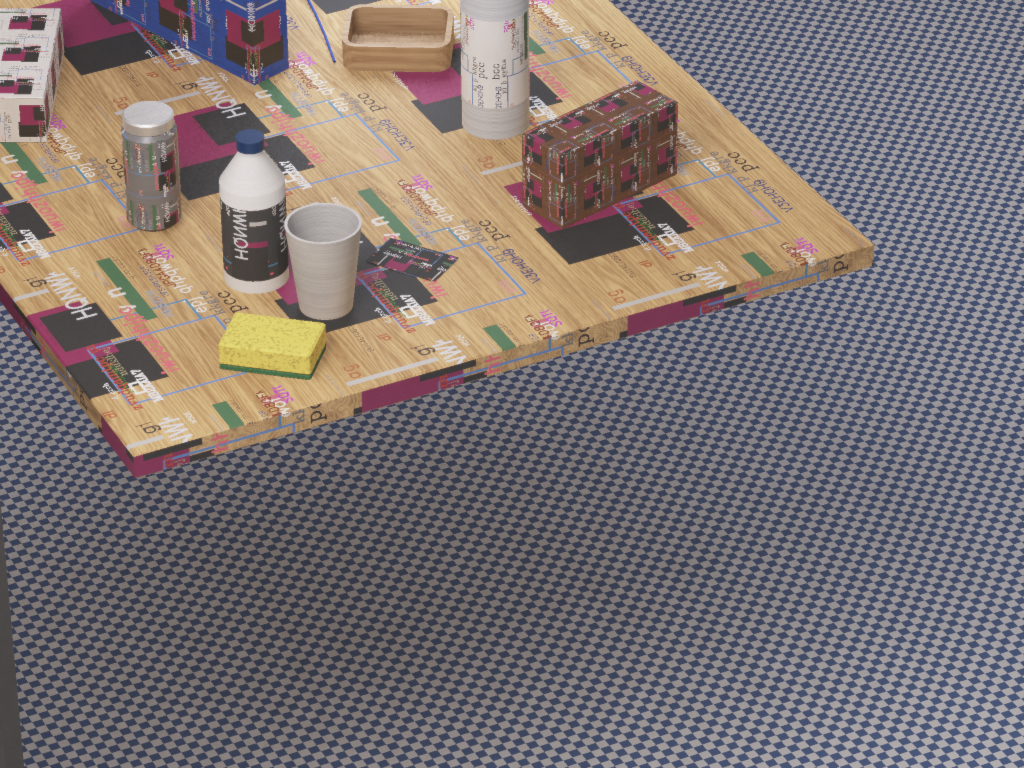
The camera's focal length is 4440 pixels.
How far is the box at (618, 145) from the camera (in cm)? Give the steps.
True size: about 18.9 cm
Edges: (522, 190), (677, 118)
Size in pixels = sqrt((677 - 522)^2 + (190 - 118)^2) = 171 px
Distance from the camera = focal length * true size / size in pixels = 4440 * 18.9 / 171 = 490.7 cm
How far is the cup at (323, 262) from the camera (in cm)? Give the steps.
True size: about 12.2 cm
Edges: (323, 203), (323, 319)
Size in pixels = 319 - 203 = 116 px
Distance from the camera = focal length * true size / size in pixels = 4440 * 12.2 / 116 = 467.0 cm
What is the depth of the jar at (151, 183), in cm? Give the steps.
True size: about 14.2 cm
Edges: (147, 101), (154, 231)
Size in pixels = sqrt((154 - 147)^2 + (231 - 101)^2) = 130 px
Distance from the camera = focal length * true size / size in pixels = 4440 * 14.2 / 130 = 485.0 cm
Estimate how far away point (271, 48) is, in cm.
504.9
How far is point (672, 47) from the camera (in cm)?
676.1
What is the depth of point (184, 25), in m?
5.104
